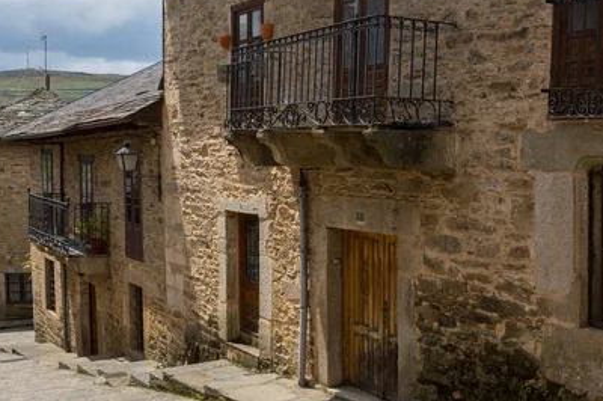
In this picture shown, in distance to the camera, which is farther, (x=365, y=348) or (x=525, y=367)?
(x=365, y=348)

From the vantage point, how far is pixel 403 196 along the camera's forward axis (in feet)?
28.1

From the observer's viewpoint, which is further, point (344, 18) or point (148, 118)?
point (148, 118)

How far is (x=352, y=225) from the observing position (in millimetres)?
9220

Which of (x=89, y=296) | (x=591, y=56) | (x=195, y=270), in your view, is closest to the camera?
(x=591, y=56)

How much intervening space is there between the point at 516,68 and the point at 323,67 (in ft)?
7.76

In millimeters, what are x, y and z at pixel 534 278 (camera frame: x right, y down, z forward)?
(1886, 632, 7287)

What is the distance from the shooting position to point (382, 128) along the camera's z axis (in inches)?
303

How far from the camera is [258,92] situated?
34.2 ft

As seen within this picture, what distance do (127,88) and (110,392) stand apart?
24.4 feet

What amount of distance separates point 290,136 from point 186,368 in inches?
161

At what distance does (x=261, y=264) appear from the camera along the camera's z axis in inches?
428

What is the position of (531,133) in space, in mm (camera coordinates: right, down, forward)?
(1829, -532, 7206)

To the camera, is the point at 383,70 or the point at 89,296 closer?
the point at 383,70

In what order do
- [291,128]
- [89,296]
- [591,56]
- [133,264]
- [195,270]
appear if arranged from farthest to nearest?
[89,296]
[133,264]
[195,270]
[291,128]
[591,56]

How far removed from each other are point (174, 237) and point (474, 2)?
6902mm

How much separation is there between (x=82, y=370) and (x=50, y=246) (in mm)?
3680

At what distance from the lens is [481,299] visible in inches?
305

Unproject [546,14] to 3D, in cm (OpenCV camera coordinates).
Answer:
(189, -144, 703)

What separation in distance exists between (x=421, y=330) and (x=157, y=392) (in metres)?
4.35

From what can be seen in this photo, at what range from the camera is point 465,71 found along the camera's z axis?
7760 mm

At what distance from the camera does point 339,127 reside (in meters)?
7.97

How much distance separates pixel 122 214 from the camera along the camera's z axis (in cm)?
1551
